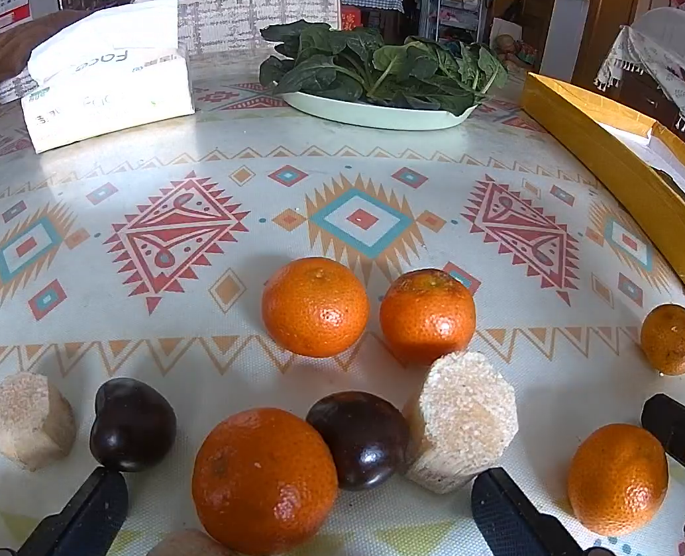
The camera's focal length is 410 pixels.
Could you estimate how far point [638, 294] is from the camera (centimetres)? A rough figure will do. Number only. 19
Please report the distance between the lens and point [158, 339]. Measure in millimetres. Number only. 137
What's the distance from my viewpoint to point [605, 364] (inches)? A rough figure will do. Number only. 6
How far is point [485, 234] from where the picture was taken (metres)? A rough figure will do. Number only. 0.20
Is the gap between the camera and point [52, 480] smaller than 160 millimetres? yes
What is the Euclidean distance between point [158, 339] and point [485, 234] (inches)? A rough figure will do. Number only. 6
